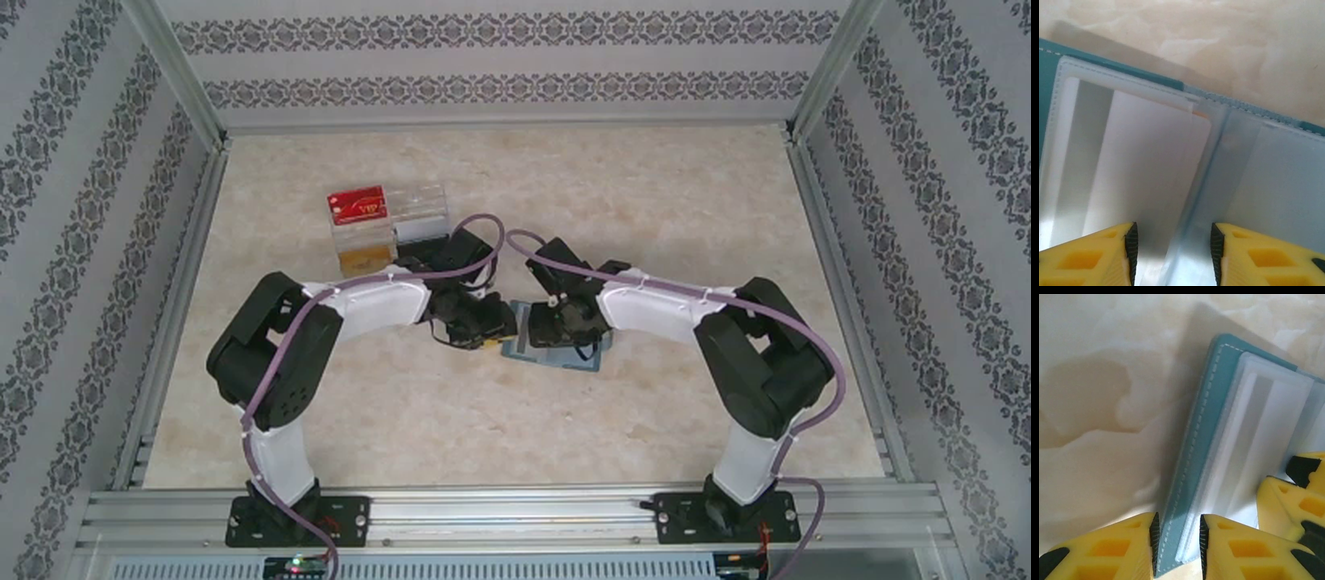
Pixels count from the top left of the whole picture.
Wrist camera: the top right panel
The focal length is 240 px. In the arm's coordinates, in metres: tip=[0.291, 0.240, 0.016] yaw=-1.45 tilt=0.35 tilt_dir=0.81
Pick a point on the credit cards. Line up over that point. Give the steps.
Credit cards: pixel (1182, 134)
Where the gripper would land: (1175, 234)
Error right in the image ≈ 0.003 m
Error up in the image ≈ 0.041 m
Image right, in the arm's axes = (cos(yaw), sin(yaw)) = (cos(-1.45), sin(-1.45)) = (0.121, -0.993)
Image up, in the arm's axes = (-sin(yaw), cos(yaw)) = (0.993, 0.121)
Move = error right × image right + error up × image up = 0.003 × (0.121, -0.993) + 0.041 × (0.993, 0.121) = (0.041, 0.002) m
Target = tip + move = (0.291, 0.240) + (0.041, 0.002) = (0.332, 0.242) m
Length of the move = √(0.041² + 0.002²) = 0.041 m
Already lined up (within 0.02 m)? 0.041 ≥ 0.02, so no
